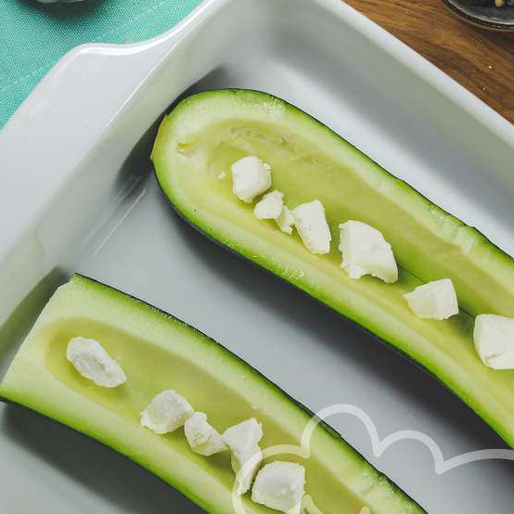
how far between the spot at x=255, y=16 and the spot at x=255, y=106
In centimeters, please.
about 4 cm
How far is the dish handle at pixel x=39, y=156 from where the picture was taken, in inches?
about 17 in
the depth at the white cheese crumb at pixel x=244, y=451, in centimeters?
about 42 cm
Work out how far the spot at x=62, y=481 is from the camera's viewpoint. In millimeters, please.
about 458 mm
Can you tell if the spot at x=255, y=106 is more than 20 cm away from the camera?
yes
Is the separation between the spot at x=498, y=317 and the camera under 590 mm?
yes
